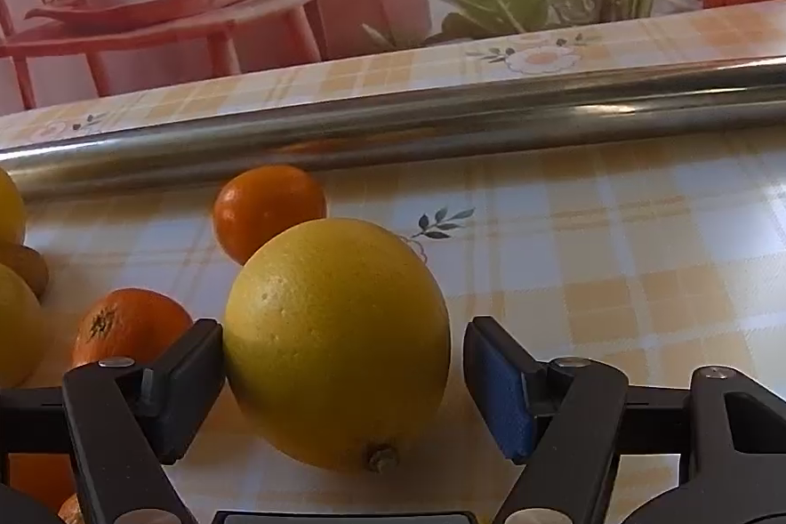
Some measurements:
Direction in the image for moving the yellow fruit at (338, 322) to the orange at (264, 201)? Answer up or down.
up
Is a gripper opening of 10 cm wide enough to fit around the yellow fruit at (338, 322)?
yes
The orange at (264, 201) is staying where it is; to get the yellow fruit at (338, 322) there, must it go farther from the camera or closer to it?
farther
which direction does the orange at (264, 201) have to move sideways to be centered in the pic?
right
